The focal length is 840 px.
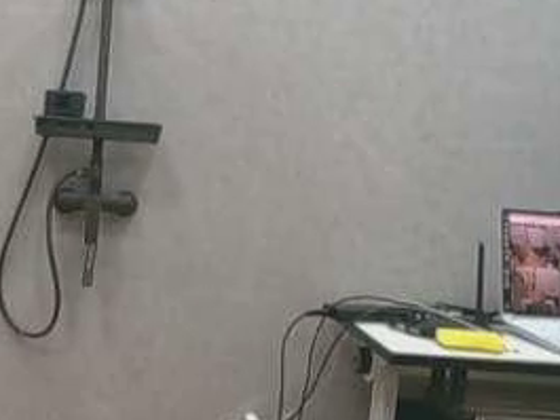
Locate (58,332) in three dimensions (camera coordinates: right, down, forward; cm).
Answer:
(-52.4, 29.1, 192.1)

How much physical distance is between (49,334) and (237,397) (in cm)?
47.8

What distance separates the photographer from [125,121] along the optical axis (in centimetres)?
181.5

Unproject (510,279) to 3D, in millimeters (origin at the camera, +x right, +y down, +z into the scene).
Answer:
(478, 151, 1862)

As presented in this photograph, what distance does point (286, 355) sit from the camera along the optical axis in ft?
6.588

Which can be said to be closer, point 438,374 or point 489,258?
point 438,374

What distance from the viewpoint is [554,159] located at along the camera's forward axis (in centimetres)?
210.7

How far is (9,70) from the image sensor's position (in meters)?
1.874

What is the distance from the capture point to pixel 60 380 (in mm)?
1927

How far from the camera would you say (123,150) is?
6.329 ft

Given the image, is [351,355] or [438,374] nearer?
[438,374]

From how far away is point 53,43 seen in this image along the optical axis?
188.9 centimetres

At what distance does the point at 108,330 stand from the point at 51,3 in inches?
30.43

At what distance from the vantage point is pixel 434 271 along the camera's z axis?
6.797 ft

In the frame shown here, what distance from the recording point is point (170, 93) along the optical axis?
1.942 metres

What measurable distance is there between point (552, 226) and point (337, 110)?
533 millimetres

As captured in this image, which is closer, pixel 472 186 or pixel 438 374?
pixel 438 374

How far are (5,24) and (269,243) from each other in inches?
31.41

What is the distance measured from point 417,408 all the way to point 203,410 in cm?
51.1

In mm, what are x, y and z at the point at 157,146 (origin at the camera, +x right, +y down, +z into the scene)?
(-286, -148, 1942)

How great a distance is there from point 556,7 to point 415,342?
93.5 cm
